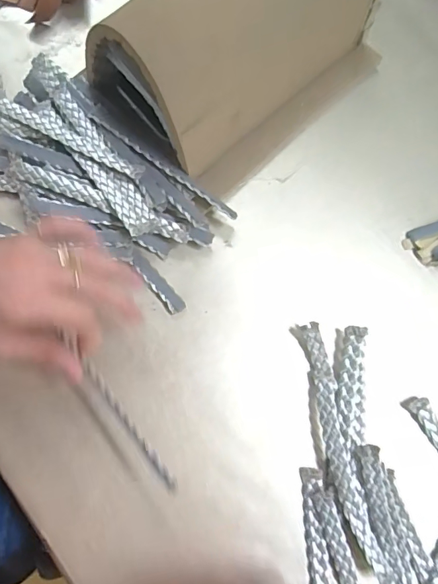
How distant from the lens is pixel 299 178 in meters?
0.37

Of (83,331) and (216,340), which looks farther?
(216,340)

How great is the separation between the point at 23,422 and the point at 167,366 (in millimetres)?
111

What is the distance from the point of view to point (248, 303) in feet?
1.15

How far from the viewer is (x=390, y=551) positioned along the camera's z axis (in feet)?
1.09

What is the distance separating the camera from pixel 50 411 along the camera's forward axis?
0.32 meters

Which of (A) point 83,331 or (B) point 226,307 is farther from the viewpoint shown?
(B) point 226,307

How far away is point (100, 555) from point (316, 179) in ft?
1.05

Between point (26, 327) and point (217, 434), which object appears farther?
point (217, 434)

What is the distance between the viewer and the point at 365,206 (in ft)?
1.24

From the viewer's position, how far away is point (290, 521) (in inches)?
13.07

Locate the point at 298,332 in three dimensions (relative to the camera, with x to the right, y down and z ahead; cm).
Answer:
(5.6, 2.9, 35.1)

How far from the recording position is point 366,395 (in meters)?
0.35

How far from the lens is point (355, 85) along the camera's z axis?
38.3 cm

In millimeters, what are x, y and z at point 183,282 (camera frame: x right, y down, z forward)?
(-29, -9, 348)

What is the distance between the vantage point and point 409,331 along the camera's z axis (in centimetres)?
36.5

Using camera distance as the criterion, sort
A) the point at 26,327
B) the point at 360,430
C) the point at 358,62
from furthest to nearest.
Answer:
the point at 358,62, the point at 360,430, the point at 26,327

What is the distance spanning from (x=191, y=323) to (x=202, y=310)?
13 mm

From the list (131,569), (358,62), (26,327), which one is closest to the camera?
(26,327)

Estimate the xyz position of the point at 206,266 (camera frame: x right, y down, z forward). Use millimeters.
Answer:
(-12, -21, 353)

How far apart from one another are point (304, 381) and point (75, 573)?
206 millimetres

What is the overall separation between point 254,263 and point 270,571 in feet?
0.69

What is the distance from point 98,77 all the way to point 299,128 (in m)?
0.17
